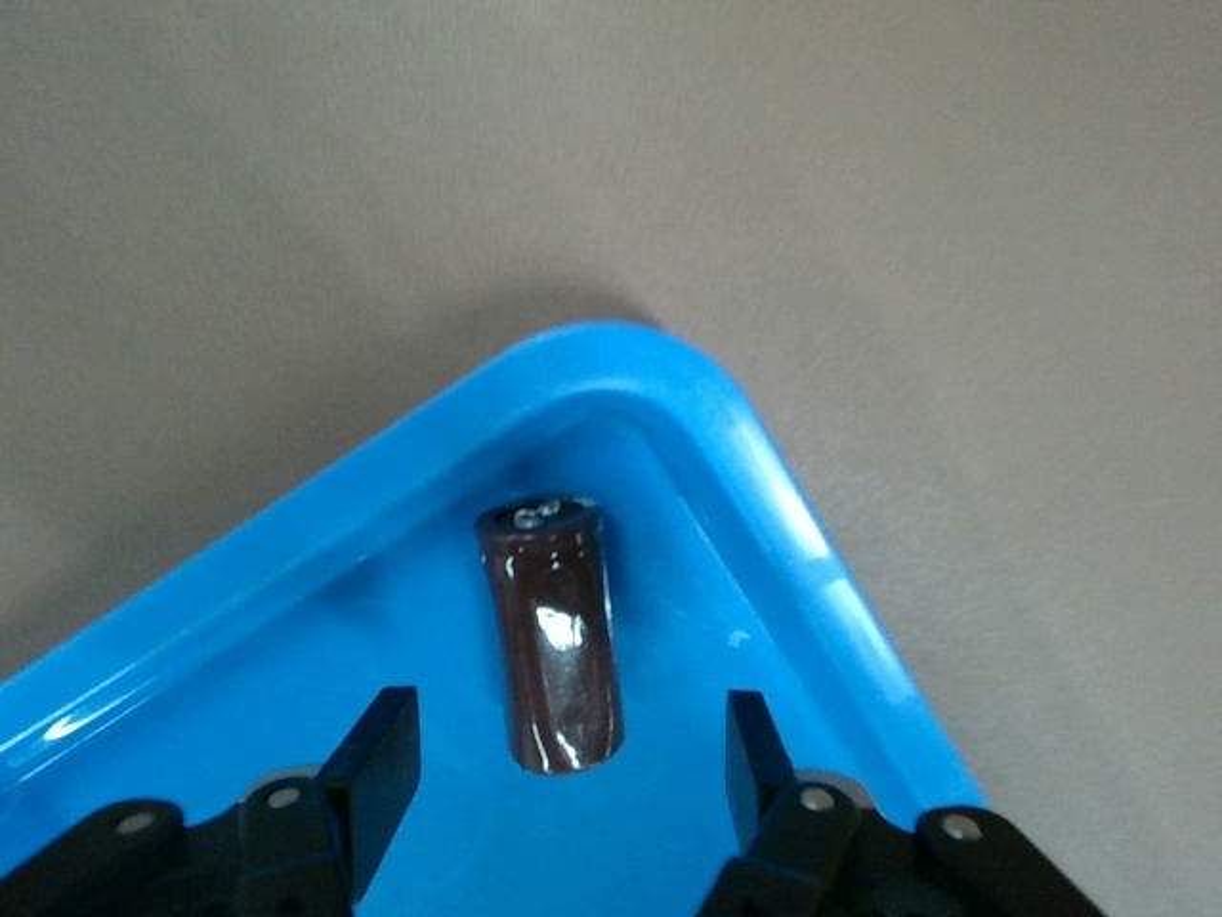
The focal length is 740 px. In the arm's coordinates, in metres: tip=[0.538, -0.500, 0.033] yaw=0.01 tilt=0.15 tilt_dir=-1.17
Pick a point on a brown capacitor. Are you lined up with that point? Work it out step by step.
Brown capacitor: at (554, 631)
Where the gripper would land: (570, 723)
Gap right in the image ≈ -0.003 m
Gap up in the image ≈ 0.024 m
Image right, in the arm's axes = (cos(yaw), sin(yaw)) = (cos(0.01), sin(0.01)) = (1.000, 0.010)
Image up, in the arm's axes = (-sin(yaw), cos(yaw)) = (-0.010, 1.000)
Move = gap right × image right + gap up × image up = -0.003 × (1.000, 0.010) + 0.024 × (-0.010, 1.000) = (-0.003, 0.024) m
Target = tip + move = (0.538, -0.500) + (-0.003, 0.024) = (0.535, -0.476) m
Length of the move = √((-0.003)² + 0.024²) = 0.024 m
Lined up (within 0.02 m)? 0.024 ≥ 0.02, so no
